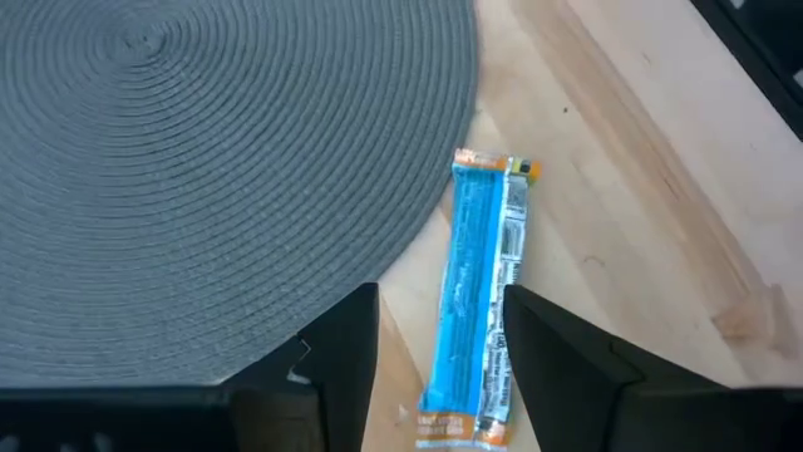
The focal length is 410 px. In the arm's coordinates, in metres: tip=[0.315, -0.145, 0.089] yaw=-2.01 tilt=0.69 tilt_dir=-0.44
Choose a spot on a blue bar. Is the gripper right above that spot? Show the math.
Blue bar: pixel (477, 301)
Spot straight below the gripper: (427, 331)
Gap right in the image ≈ 0.022 m
Gap up in the image ≈ 0.012 m
Image right, in the arm's axes = (cos(yaw), sin(yaw)) = (cos(-2.01), sin(-2.01)) = (-0.425, -0.905)
Image up, in the arm's axes = (-sin(yaw), cos(yaw)) = (0.905, -0.425)
Move = gap right * image right + gap up * image up = 0.022 * (-0.425, -0.905) + 0.012 * (0.905, -0.425) = (0.002, -0.025) m
Target = tip + move = (0.315, -0.145) + (0.002, -0.025) = (0.317, -0.170) m
Length of the move = sqrt(0.002^2 + (-0.025)^2) = 0.025 m
Lined up (within 0.02 m)? 0.025 >= 0.02, so no
